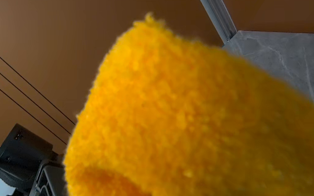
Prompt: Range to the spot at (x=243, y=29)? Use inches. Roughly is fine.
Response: 31 in.

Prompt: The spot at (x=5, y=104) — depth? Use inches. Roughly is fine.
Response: That's 23 in.

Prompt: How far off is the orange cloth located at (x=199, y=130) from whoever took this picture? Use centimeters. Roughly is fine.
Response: I'd say 6 cm.

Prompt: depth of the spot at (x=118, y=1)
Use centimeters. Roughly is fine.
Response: 65 cm, roughly.

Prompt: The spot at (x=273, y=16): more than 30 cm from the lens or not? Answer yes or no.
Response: Yes.

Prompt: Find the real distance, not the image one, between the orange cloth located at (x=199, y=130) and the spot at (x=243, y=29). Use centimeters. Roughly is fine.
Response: It comes to 81 cm.

